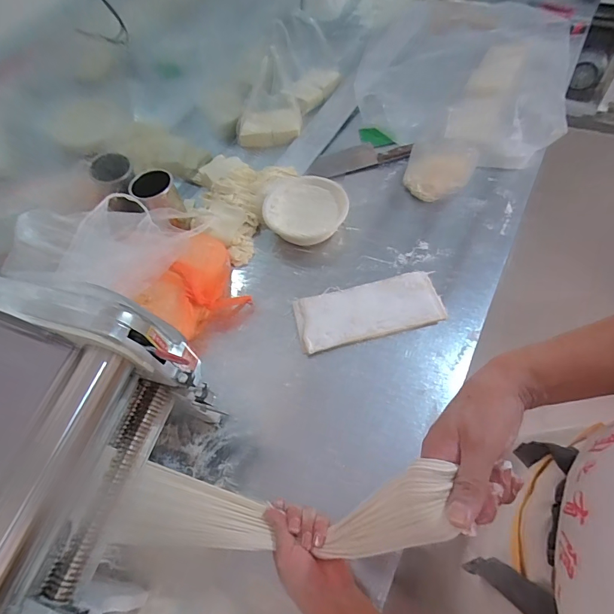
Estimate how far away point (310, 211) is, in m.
0.904
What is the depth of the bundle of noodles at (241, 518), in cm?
43.8
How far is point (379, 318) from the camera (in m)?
0.775
